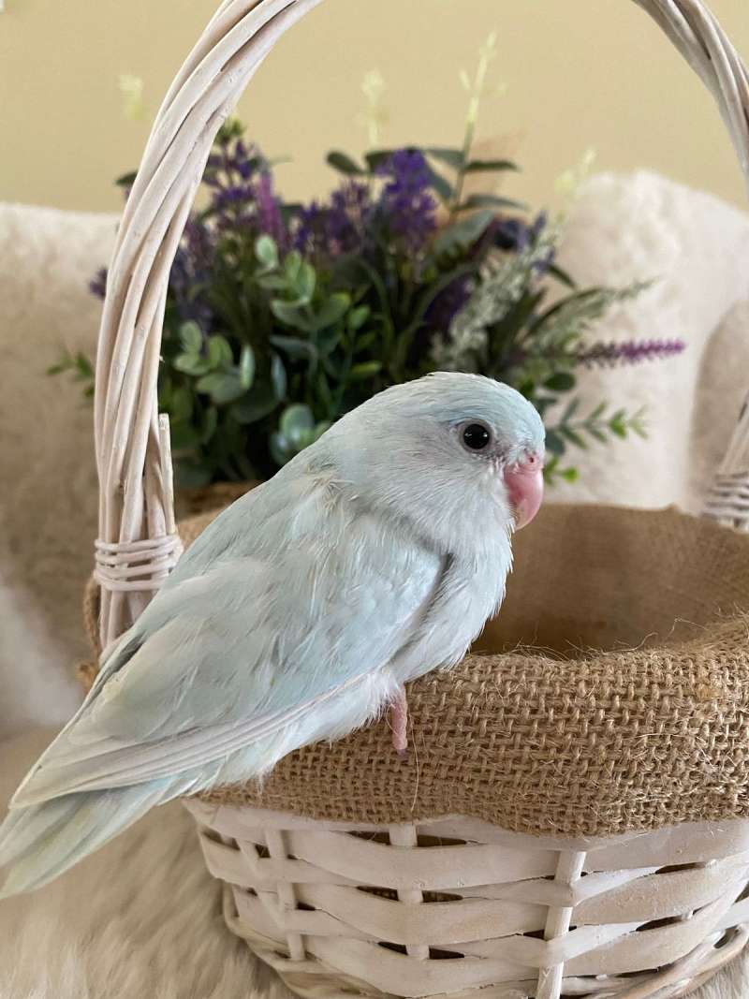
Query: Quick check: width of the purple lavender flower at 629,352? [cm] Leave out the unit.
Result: 1.1
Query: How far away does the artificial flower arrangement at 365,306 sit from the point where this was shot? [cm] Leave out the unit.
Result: 49.8
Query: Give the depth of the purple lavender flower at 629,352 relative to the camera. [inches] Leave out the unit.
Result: 20.7
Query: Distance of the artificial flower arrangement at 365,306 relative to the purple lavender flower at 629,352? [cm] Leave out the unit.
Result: 12.3
